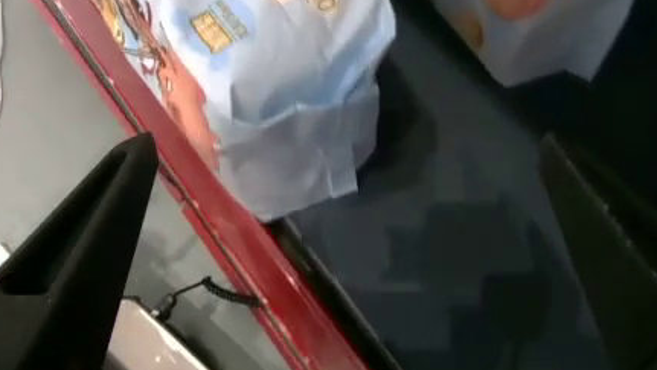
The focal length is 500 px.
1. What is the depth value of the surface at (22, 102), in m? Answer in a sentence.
Measured from the camera, the surface at (22, 102) is 1.156 m away.
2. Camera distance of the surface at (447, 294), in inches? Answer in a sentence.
The distance from the camera to the surface at (447, 294) is 9.0 in.
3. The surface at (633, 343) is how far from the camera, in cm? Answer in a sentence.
The surface at (633, 343) has a depth from the camera of 8.8 cm.
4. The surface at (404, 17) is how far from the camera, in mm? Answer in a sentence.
The surface at (404, 17) sits 275 mm from the camera.
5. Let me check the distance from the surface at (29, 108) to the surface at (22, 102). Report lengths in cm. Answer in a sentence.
The distance of the surface at (29, 108) from the surface at (22, 102) is about 2.7 cm.
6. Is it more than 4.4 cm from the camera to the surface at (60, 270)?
Yes
